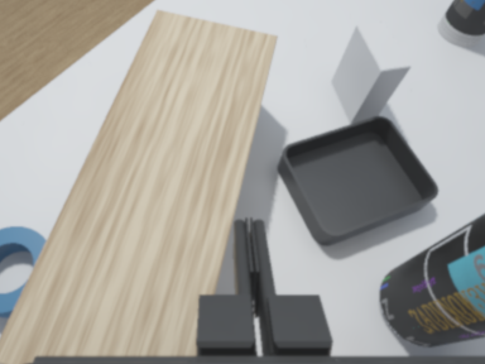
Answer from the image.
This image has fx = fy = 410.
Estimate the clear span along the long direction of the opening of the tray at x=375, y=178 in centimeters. 9.3
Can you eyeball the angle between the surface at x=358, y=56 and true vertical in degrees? 0
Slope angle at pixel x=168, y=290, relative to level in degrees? 0
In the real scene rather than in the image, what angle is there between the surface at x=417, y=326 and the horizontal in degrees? 90
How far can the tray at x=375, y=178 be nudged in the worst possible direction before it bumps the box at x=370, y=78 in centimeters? 1.0
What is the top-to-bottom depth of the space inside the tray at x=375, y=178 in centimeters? 2.0
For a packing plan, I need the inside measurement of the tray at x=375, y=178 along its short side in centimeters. 7.3
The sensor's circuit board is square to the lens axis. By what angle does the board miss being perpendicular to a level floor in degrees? 62
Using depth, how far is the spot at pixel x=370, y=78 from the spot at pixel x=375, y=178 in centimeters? 7.8
